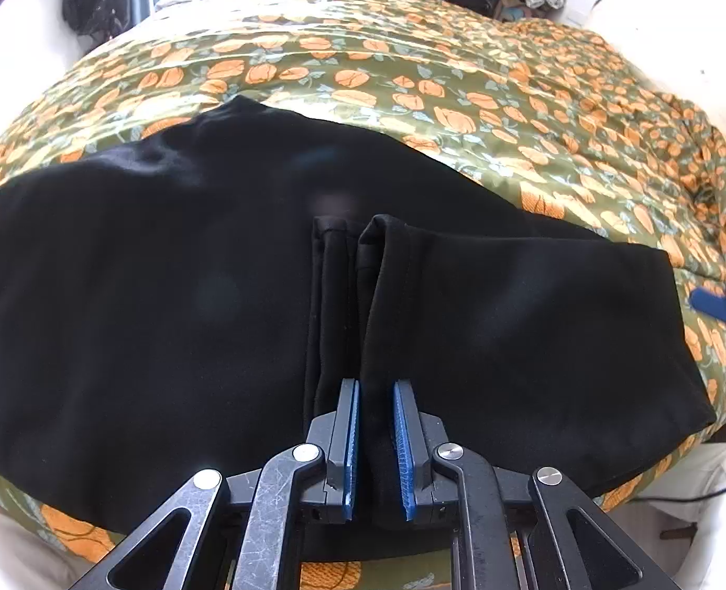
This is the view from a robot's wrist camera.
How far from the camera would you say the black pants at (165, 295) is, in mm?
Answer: 123 mm.
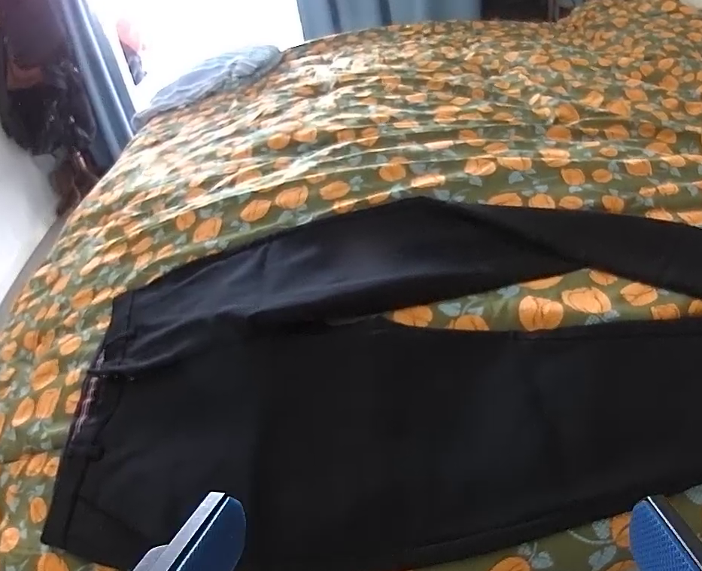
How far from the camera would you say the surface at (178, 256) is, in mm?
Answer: 611 mm.
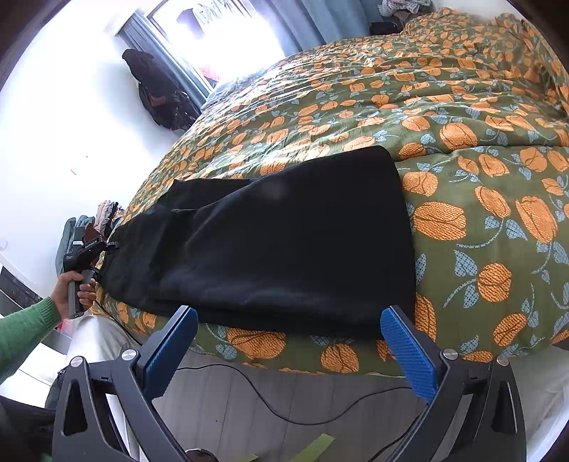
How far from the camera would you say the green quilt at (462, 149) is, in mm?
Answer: 156 mm.
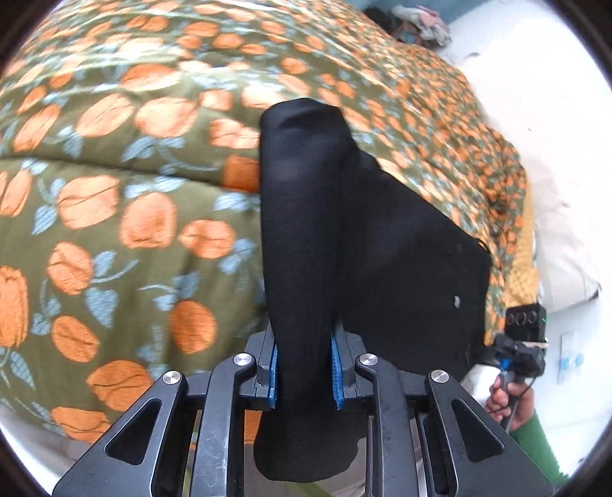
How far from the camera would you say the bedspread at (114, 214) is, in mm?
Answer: 105 mm.
